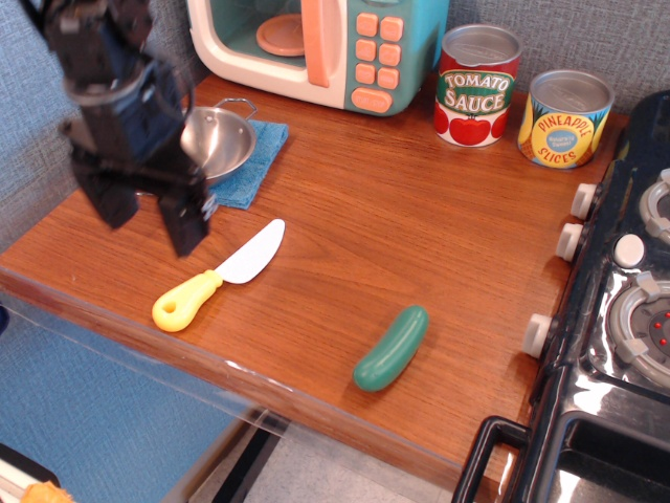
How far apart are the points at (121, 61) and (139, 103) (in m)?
0.026
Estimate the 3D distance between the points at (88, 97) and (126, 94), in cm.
1.8
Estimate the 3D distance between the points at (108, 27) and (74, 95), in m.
0.039
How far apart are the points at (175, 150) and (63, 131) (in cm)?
7.3
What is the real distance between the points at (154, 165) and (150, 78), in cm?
4.5
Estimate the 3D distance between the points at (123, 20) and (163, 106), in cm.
6.2
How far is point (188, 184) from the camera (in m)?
0.347
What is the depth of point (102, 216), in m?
0.398
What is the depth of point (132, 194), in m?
0.410
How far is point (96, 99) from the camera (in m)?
0.308
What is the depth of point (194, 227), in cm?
38.0
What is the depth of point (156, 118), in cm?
34.6
